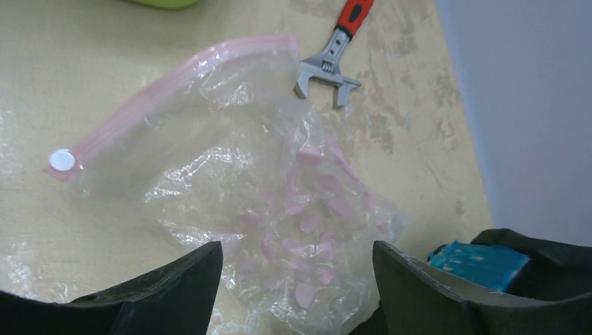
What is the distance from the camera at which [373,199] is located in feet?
1.300

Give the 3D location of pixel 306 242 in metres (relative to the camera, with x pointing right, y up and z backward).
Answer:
(0.005, -0.079, -0.336)

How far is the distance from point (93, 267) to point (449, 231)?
17.75 inches

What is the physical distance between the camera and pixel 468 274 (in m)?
0.295

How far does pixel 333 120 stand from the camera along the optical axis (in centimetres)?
40.5

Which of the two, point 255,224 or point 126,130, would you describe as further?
point 255,224

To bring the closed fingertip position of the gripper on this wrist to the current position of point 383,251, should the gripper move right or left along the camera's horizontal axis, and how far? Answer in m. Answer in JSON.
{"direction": "right", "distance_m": 0.037}

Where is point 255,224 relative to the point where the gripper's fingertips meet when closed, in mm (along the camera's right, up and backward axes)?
(-44, -18, -160)

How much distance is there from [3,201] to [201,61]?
20.8cm

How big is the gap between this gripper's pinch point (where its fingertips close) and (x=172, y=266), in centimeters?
6.1

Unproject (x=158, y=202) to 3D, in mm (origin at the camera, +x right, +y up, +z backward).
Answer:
(-131, -28, -277)

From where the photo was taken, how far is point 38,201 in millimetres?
263

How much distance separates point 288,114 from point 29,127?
0.233m

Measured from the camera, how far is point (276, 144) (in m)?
0.274

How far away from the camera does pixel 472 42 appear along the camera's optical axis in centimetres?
50.9

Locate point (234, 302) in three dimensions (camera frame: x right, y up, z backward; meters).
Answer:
(-0.070, -0.136, -0.313)

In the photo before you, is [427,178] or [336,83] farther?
[427,178]

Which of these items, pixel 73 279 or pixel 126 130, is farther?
pixel 73 279

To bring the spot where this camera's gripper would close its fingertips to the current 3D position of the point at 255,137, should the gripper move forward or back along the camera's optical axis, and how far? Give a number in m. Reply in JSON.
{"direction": "forward", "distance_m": 0.115}

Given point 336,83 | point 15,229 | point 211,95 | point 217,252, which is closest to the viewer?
point 217,252

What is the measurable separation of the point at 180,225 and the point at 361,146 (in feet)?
0.818

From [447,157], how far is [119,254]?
18.11 inches

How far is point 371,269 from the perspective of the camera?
38.1 cm

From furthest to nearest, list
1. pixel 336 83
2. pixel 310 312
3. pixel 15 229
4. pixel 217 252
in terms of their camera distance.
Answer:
pixel 336 83
pixel 310 312
pixel 15 229
pixel 217 252

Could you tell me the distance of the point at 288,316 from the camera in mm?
320

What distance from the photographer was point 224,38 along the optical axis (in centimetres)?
36.2

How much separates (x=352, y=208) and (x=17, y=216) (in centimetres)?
32.5
